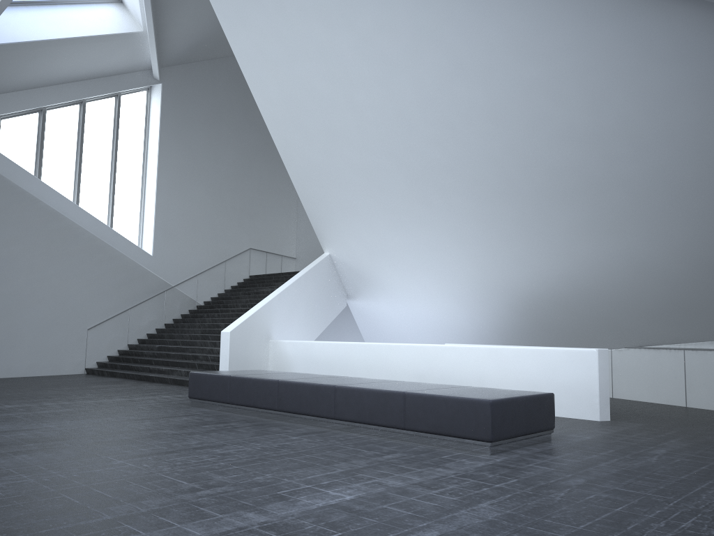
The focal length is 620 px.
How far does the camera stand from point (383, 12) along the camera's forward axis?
10.4 meters

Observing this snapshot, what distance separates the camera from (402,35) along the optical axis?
10.5 m

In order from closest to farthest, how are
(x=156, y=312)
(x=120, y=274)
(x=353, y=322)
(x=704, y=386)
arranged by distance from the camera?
(x=704, y=386), (x=120, y=274), (x=156, y=312), (x=353, y=322)

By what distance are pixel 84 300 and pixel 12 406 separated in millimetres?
8491

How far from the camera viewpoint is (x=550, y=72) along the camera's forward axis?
927 centimetres

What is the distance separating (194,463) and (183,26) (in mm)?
16712

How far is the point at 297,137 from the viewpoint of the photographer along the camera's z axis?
592 inches

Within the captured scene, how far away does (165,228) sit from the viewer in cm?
2078

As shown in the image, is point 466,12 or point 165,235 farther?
point 165,235

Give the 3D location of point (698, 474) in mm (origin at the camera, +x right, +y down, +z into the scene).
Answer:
(3132, 1897, 5675)

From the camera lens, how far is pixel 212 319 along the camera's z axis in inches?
761

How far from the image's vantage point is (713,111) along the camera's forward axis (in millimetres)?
8177

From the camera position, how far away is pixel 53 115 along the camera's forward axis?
702 inches

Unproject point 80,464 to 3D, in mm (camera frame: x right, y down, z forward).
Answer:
(-2511, 1783, 5617)

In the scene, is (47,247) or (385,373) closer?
(385,373)

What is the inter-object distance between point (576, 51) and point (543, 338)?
7908 millimetres

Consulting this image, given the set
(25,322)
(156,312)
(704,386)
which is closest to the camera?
(704,386)

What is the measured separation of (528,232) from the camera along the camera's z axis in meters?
12.3

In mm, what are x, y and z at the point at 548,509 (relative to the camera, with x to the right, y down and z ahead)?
(1370, 1725, 4427)

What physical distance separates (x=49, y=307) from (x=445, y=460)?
14.2 metres

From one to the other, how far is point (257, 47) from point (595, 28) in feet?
24.5

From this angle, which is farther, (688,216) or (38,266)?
(38,266)

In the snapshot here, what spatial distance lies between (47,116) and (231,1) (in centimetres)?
807
